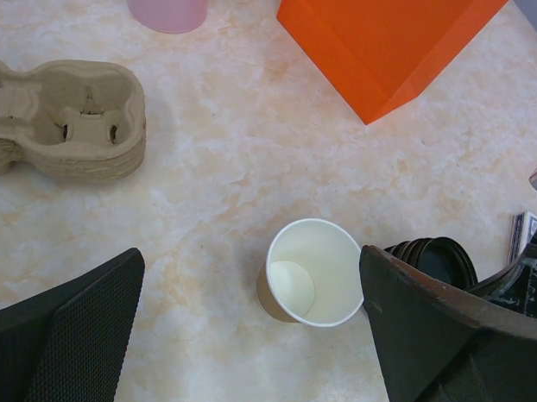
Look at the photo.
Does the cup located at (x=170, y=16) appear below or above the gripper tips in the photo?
Above
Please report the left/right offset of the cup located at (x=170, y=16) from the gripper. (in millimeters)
Left by 102mm
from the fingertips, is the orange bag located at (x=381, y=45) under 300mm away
No
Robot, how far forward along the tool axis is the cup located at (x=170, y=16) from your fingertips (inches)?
15.7in
